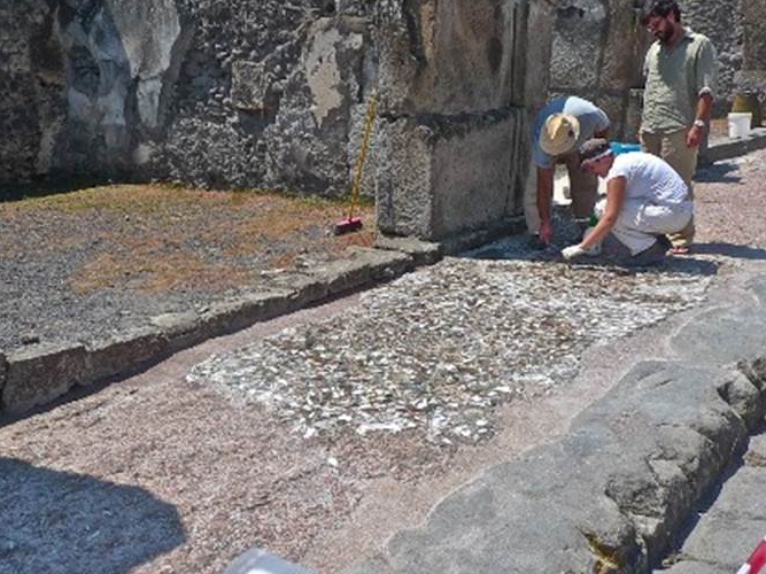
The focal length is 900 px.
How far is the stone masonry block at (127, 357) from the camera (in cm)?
356.1
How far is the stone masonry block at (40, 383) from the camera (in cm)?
328.1
